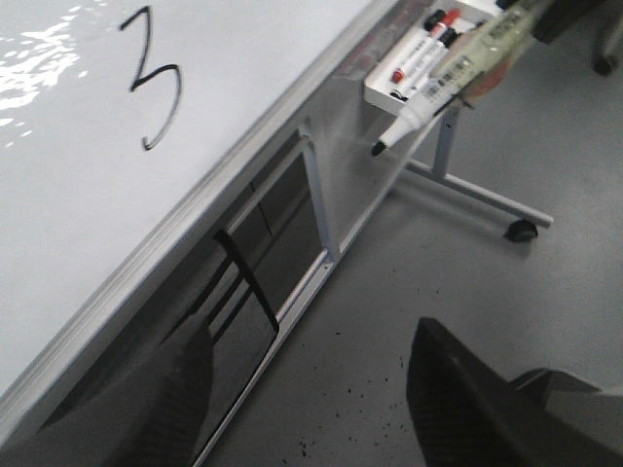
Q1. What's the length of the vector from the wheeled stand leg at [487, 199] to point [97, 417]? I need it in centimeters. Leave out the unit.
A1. 120.8

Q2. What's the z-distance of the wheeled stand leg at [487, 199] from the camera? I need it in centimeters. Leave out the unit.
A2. 118.5

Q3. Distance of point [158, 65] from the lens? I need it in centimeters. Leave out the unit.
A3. 31.8

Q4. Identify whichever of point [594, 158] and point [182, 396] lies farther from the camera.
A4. point [594, 158]

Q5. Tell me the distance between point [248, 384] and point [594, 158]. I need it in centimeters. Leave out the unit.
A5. 110.5

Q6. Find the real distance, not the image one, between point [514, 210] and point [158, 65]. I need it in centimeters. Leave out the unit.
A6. 102.7

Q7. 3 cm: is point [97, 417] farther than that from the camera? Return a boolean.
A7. true

